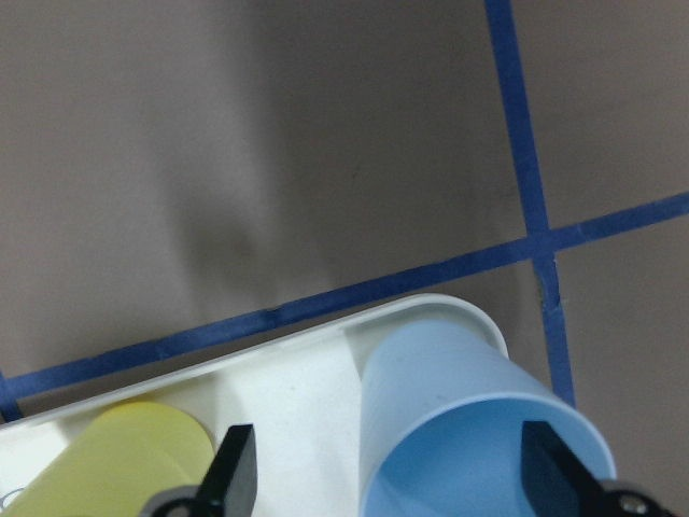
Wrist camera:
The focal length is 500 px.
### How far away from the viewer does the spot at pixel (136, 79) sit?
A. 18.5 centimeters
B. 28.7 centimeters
A. 18.5 centimeters

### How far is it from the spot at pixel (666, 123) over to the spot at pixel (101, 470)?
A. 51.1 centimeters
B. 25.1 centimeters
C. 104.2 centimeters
B. 25.1 centimeters

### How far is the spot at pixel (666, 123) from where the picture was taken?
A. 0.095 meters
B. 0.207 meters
B. 0.207 meters

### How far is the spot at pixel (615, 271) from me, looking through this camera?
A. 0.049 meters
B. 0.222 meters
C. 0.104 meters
B. 0.222 meters

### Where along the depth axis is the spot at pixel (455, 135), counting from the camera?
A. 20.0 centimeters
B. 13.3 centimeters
A. 20.0 centimeters

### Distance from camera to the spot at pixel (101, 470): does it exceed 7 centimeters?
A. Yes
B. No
A. Yes

